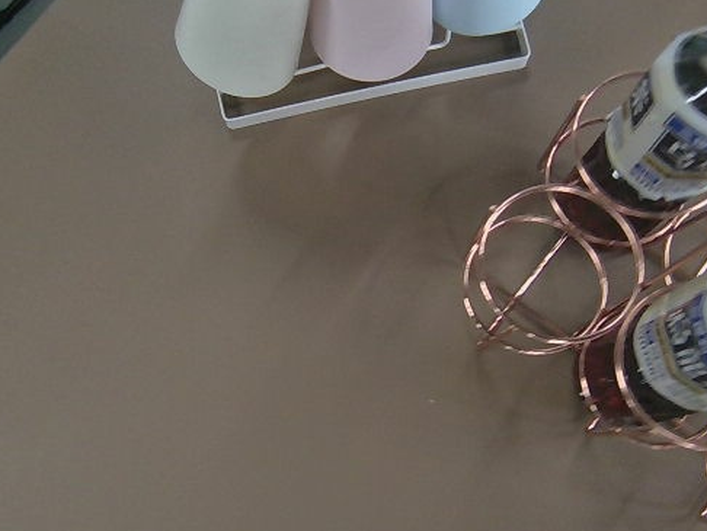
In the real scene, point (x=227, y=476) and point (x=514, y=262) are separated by 24.4 cm, point to point.
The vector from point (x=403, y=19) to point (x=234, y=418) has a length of 27.2 cm.
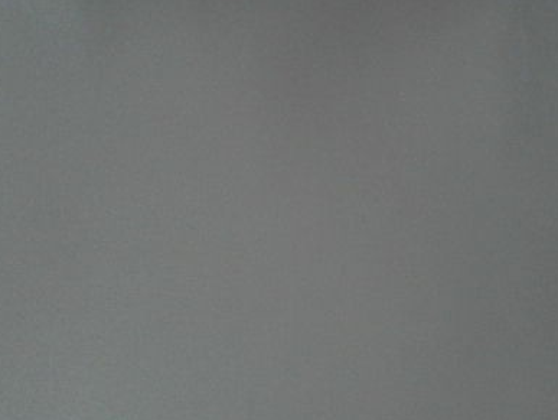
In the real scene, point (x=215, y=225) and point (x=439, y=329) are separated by 13.9 cm, point to point.
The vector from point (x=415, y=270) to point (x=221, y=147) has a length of 13.0 cm.
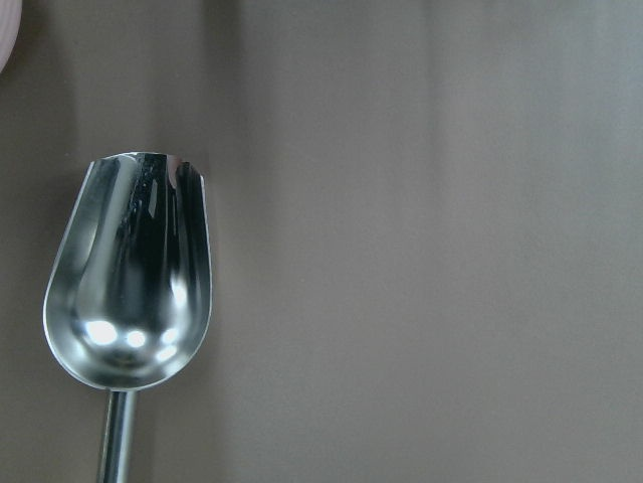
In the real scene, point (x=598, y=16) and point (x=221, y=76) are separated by 26.3 cm, point to point.
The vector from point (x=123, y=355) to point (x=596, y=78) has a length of 36.4 cm.
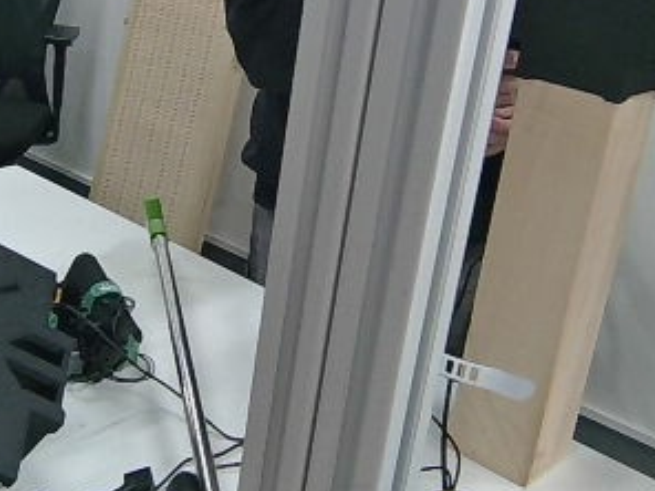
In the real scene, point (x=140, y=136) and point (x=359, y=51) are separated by 252.7 cm, point to point.
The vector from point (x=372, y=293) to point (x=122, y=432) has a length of 72.7 cm.
